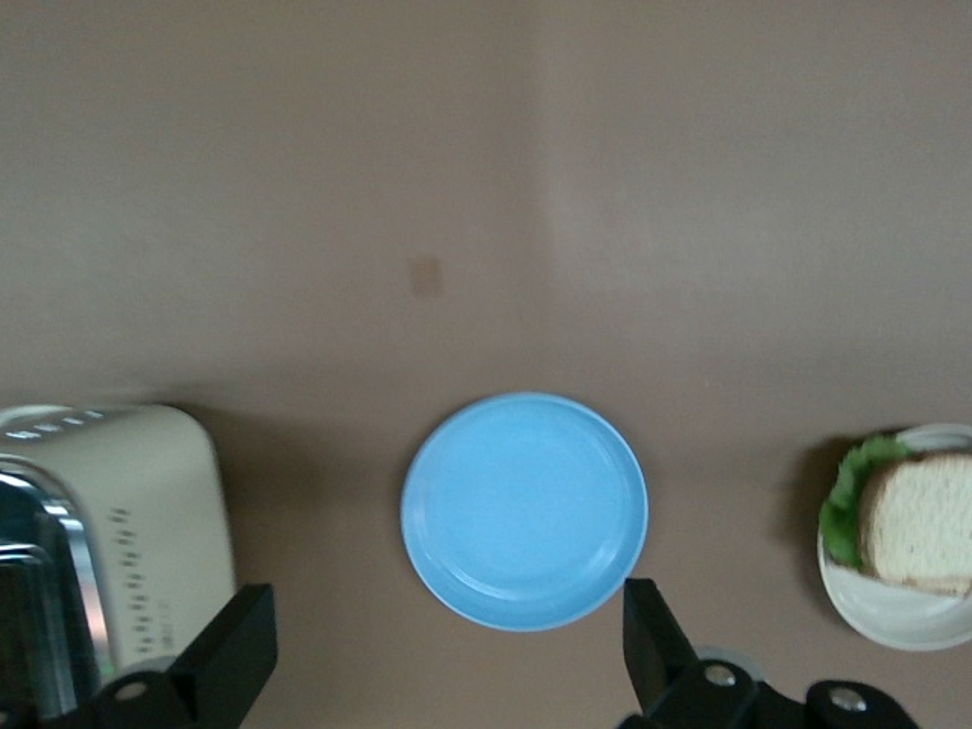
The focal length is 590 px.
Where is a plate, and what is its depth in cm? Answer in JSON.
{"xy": [524, 500], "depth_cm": 49.0}
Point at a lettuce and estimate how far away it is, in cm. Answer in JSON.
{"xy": [878, 451], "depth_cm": 47.6}
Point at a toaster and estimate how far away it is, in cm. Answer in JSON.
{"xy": [116, 558], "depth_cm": 32.1}
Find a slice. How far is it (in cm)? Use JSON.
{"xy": [916, 504], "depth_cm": 47.2}
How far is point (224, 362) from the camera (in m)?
0.467
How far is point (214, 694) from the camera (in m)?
0.117
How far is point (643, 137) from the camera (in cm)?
46.4
